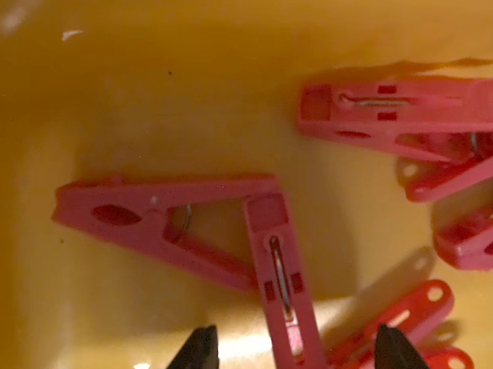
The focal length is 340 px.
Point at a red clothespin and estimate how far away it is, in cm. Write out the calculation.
Pixel: (465, 124)
Edge pixels: (436, 79), (441, 197)
Size in pixels = √((441 − 436)² + (197 − 79)²) = 118 px
Real size ≈ 3.5 cm
Distance = focal length × real size ÷ size in pixels = 340 × 3.5 ÷ 118 = 10.1 cm
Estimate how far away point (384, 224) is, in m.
0.110
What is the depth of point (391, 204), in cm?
10.9
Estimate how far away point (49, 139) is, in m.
0.089
